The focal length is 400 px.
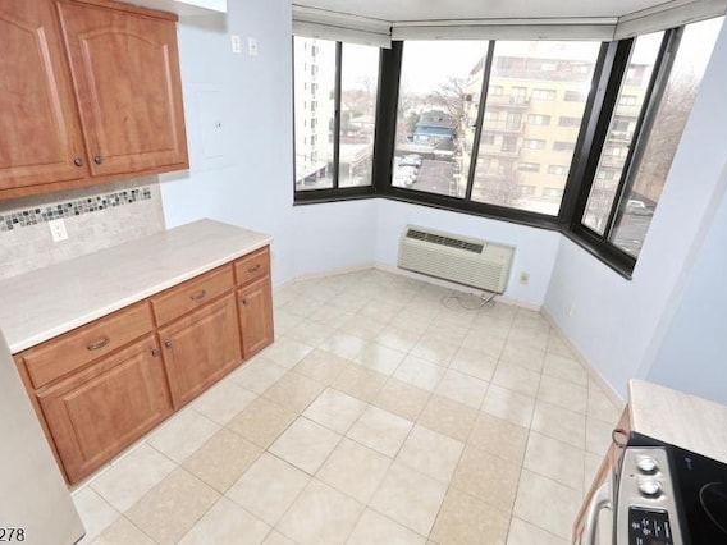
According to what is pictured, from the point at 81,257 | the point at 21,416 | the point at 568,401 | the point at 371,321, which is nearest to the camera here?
the point at 21,416

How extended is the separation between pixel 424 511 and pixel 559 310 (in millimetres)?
2136

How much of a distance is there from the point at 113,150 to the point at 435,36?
8.62ft

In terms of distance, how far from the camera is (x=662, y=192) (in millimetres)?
2159

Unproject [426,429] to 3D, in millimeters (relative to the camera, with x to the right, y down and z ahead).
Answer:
(358, 886, 2236)

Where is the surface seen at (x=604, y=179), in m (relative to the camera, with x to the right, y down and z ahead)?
(1.81, -0.70, 2.96)

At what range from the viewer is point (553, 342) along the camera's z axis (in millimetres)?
3146

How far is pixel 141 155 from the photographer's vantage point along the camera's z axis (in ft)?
6.61

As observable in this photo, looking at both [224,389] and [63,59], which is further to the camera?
[224,389]

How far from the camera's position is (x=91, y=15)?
1.67 m

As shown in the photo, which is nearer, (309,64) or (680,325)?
(680,325)

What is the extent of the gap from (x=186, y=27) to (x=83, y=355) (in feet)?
6.24

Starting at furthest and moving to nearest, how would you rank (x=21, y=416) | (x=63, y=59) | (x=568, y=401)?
(x=568, y=401)
(x=63, y=59)
(x=21, y=416)

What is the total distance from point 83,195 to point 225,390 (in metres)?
1.34

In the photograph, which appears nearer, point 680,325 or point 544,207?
point 680,325

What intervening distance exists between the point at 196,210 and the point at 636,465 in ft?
8.75

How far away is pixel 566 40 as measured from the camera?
2832 millimetres

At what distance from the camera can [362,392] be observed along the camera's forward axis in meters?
2.50

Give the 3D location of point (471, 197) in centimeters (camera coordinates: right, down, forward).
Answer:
(102, -70, 372)

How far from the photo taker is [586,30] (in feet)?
8.98

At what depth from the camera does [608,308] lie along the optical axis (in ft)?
8.58

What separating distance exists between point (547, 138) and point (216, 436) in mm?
3217

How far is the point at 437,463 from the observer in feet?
6.64
